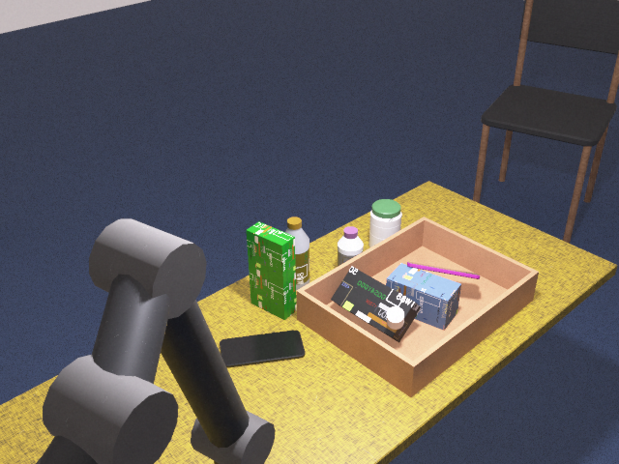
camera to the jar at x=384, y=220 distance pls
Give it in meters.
1.60 metres
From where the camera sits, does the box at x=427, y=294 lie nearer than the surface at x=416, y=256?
yes
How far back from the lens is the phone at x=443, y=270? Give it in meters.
1.46 metres
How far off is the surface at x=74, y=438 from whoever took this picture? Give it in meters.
0.63 metres
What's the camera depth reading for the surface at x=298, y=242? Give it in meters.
1.48 metres
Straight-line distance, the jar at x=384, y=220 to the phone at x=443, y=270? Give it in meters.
0.21 metres
